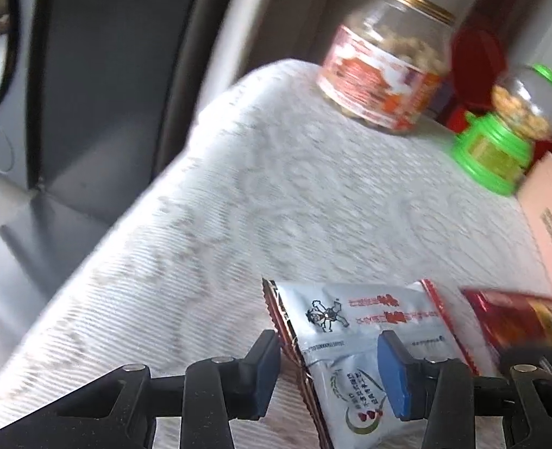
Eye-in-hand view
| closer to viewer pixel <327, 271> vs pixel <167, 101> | Pixel <327, 271>. |
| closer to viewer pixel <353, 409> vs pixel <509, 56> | Pixel <353, 409>. |
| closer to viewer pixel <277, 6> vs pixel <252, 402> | Pixel <252, 402>. |
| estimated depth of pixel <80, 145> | 77.2 cm. |
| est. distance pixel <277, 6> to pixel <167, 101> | 24.3 cm. |
